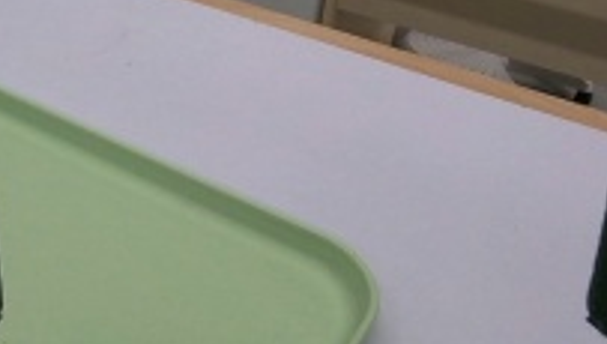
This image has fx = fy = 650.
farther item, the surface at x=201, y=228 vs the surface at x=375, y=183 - the surface at x=375, y=183
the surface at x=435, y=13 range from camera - 1411 millimetres
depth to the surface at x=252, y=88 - 388 millimetres
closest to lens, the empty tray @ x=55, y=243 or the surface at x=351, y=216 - the empty tray @ x=55, y=243
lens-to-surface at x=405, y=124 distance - 379 millimetres
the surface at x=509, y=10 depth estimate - 1351 millimetres
